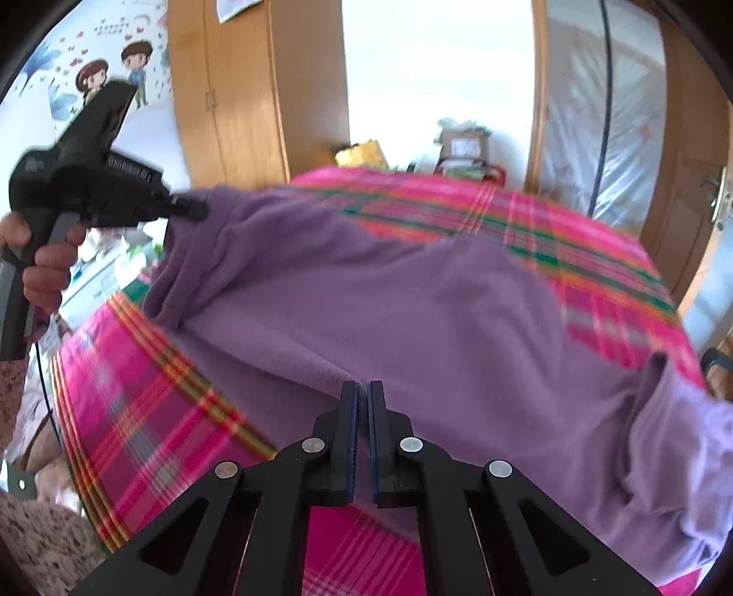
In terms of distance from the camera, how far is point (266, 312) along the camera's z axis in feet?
0.718

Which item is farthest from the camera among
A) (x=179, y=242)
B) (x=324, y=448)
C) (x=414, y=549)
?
(x=179, y=242)

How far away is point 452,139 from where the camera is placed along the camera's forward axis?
1.030 metres

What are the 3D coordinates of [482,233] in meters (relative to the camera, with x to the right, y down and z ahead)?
(0.153, -0.108, 0.340)

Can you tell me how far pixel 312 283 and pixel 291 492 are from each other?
20.1 centimetres

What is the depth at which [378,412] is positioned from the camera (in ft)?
0.316

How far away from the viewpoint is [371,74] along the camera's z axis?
1057 millimetres

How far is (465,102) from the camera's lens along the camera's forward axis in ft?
3.204

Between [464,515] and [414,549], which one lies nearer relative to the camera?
[464,515]

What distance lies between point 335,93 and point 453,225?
1274 mm

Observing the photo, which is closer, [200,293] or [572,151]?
[200,293]

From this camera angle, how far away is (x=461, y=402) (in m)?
0.156

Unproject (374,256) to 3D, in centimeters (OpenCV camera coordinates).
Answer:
(0.8, -5.5, 26.3)

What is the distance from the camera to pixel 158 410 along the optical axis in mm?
172

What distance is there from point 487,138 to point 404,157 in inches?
17.98

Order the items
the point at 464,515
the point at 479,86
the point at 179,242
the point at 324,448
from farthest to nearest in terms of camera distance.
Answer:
the point at 479,86 > the point at 179,242 > the point at 324,448 > the point at 464,515

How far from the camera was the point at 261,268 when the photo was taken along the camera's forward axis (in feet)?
0.793

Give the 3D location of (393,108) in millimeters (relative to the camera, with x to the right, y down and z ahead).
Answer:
(142, -1045, 1152)

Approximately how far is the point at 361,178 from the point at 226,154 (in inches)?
38.95

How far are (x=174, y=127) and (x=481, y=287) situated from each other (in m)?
1.824

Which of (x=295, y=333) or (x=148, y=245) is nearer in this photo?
(x=295, y=333)

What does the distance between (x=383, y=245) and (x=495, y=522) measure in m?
0.247

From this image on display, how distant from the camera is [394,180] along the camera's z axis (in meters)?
0.519
